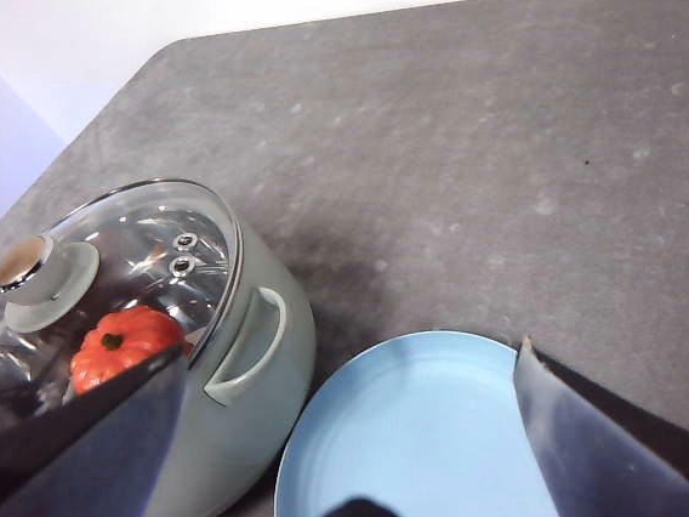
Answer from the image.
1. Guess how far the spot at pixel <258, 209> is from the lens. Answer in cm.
59.8 cm or so.
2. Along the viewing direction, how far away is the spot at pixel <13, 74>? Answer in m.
The depth is 1.332 m.
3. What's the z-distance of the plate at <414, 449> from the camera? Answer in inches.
About 14.5 in from the camera.
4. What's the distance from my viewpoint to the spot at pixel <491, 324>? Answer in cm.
The spot at pixel <491, 324> sits about 40.3 cm away.
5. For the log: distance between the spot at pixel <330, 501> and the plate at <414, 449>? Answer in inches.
They're about 2.6 in apart.
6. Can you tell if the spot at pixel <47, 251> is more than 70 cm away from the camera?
No
